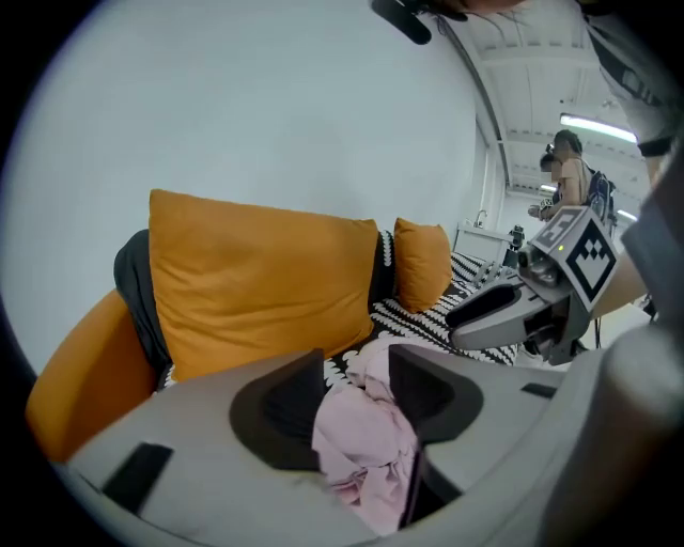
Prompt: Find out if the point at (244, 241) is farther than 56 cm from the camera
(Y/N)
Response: N

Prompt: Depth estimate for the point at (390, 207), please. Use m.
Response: 0.683 m

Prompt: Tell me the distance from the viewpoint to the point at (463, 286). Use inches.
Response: 32.9 in

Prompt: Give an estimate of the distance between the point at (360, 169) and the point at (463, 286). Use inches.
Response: 33.3 in

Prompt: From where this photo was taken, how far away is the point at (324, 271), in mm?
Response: 332 mm

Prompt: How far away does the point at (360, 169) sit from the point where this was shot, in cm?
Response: 53.5 cm

